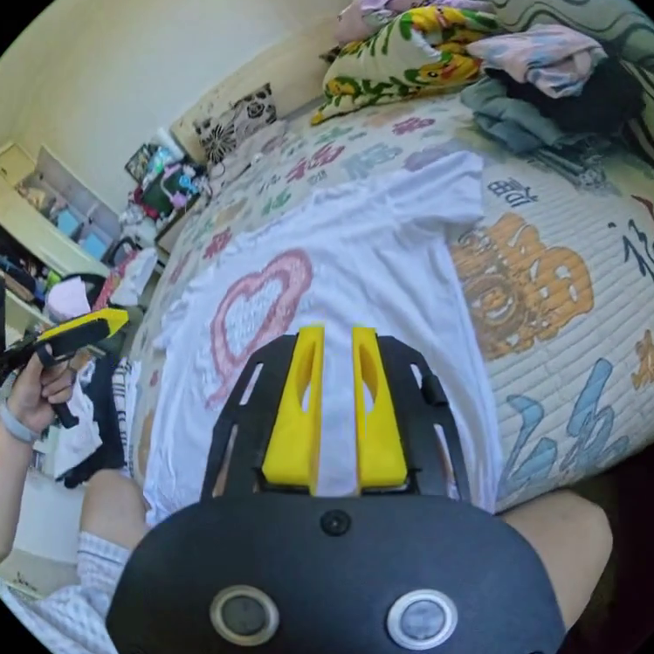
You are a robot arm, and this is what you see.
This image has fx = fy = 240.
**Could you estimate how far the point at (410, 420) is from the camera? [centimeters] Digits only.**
7.1

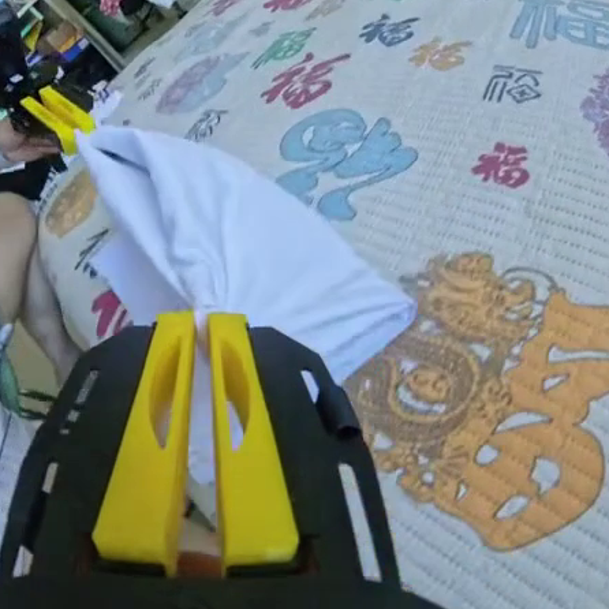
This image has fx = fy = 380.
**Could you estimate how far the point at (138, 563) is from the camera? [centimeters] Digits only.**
5.2

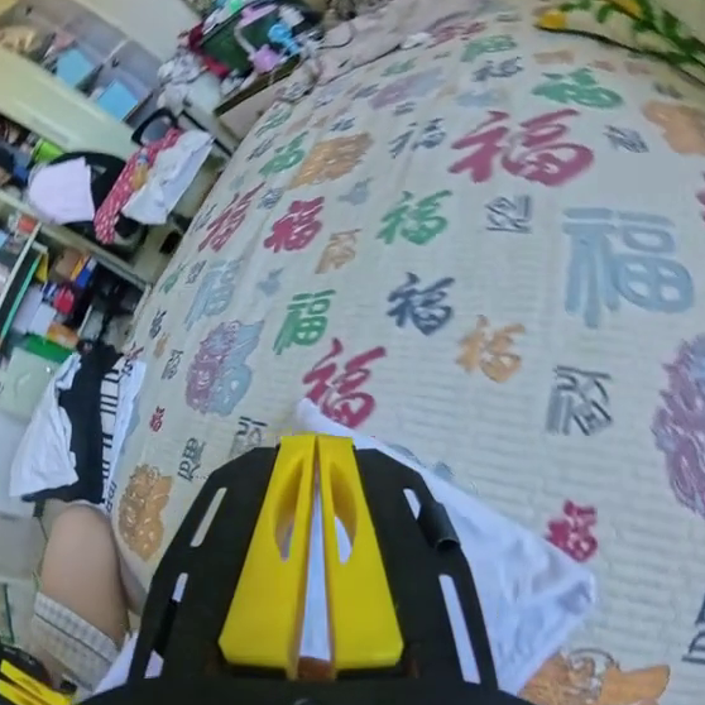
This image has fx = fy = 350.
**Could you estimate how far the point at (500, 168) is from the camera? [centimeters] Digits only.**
44.7

